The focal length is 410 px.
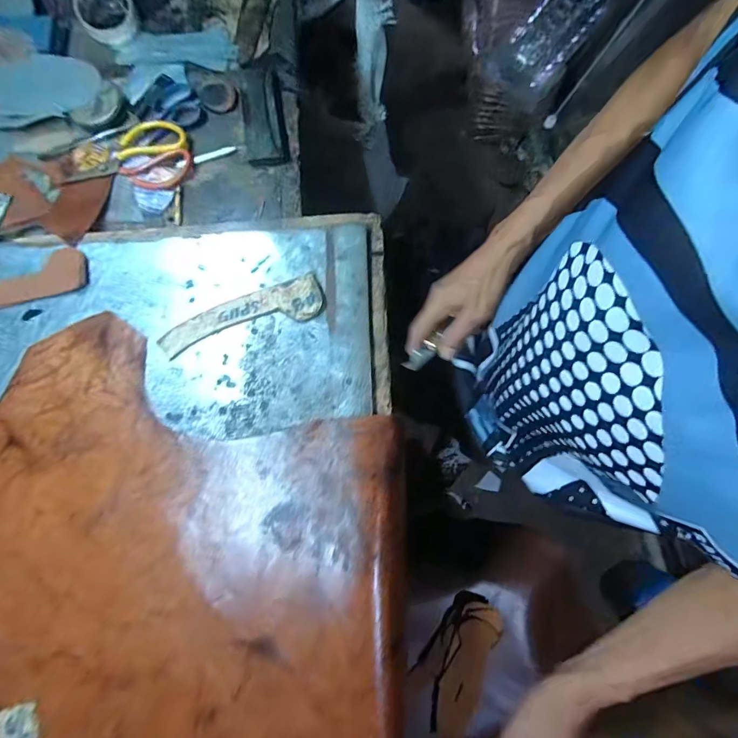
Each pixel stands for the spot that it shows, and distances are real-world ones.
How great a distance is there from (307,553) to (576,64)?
1671 millimetres

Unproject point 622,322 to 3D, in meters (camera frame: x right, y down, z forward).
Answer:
(0.134, -0.024, 0.215)

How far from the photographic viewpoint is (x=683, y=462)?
8.31 inches

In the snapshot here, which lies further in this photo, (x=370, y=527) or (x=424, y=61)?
(x=424, y=61)

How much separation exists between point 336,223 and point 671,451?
44.3cm

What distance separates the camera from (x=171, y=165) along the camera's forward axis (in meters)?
0.582

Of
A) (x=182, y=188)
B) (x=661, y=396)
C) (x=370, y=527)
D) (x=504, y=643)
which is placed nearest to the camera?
(x=661, y=396)

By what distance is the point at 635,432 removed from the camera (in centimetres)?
23.3

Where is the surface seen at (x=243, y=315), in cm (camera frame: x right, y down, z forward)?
(-16.0, -6.8, 51.8)

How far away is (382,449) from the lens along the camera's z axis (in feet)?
1.607

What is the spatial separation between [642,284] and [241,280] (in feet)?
1.489

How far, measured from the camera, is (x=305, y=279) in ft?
1.687

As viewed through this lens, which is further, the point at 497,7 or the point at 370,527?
the point at 497,7

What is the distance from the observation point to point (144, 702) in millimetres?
446

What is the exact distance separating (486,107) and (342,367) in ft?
4.494

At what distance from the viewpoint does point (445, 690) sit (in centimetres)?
72.2

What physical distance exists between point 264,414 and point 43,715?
401mm

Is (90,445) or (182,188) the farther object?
(182,188)

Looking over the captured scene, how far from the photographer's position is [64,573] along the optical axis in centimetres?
47.3

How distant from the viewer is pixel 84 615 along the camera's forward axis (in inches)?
18.37

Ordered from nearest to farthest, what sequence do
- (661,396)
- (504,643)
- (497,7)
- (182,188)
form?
(661,396) < (182,188) < (504,643) < (497,7)

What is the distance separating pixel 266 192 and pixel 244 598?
1.723 feet

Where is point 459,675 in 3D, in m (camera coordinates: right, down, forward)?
(0.156, 0.525, 0.699)
